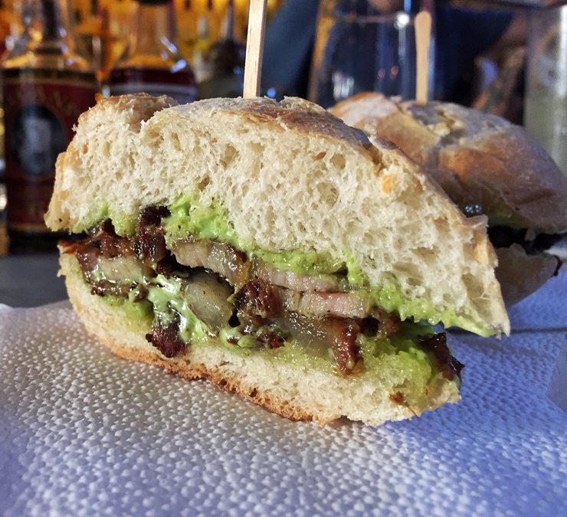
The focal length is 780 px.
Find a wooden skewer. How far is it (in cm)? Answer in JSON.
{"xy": [422, 56], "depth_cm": 24.4}
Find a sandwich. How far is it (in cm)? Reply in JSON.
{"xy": [272, 256], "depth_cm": 17.5}
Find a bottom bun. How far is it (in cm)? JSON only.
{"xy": [254, 368], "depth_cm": 18.3}
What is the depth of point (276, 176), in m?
0.167
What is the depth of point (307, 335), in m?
0.175
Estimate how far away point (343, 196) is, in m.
0.160
